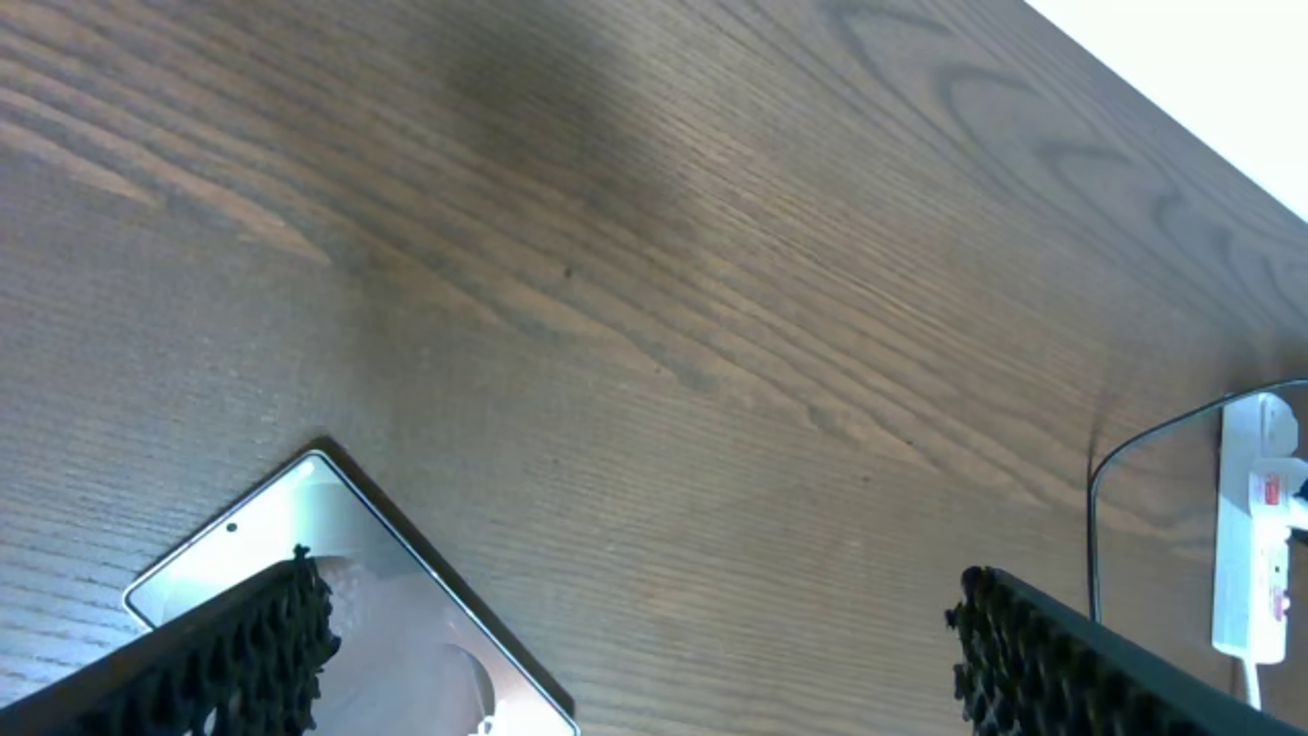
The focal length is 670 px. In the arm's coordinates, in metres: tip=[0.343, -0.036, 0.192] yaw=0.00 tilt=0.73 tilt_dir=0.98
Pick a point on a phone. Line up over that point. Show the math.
Phone: at (268, 542)
Where the gripper would land: (436, 506)
Gap right in the picture ≈ -0.059 m
Gap up in the picture ≈ -0.011 m
Picture right, in the arm's axes = (cos(yaw), sin(yaw)) = (cos(0.00), sin(0.00)) = (1.000, 0.000)
Picture up, in the arm's axes = (-sin(yaw), cos(yaw)) = (0.000, 1.000)
Move = gap right * picture right + gap up * picture up = -0.059 * (1.000, 0.000) + (-0.011) * (0.000, 1.000) = (-0.059, -0.011) m
Goal = tip + move = (0.343, -0.036) + (-0.059, -0.011) = (0.284, -0.047) m
Distance to move = sqrt((-0.059)^2 + (-0.011)^2) = 0.060 m
Lined up before moving (within 0.02 m)? 0.060 >= 0.02, so no
